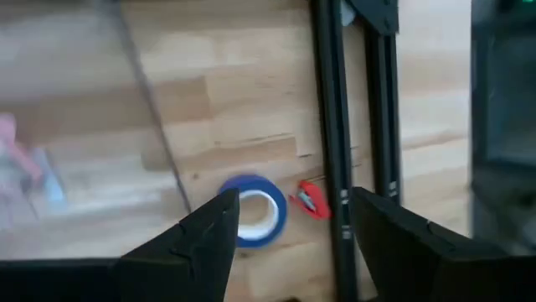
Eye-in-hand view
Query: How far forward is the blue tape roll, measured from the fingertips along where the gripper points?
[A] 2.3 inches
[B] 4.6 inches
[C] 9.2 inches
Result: B
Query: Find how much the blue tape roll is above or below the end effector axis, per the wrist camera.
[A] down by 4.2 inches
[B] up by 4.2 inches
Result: A
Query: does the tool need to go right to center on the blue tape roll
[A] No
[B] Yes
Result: A
